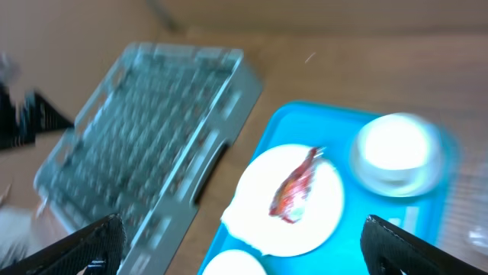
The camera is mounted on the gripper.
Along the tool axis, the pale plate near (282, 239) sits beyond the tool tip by 225 mm.
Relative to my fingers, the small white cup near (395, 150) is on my right.
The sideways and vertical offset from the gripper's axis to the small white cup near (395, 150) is 195 mm right and 76 mm down.
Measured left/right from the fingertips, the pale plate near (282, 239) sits 65 mm right.
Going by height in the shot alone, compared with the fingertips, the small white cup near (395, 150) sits higher.
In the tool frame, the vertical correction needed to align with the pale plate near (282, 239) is 248 mm down.
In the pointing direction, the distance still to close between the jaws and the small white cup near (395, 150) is 209 mm.
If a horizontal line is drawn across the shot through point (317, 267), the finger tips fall above it.
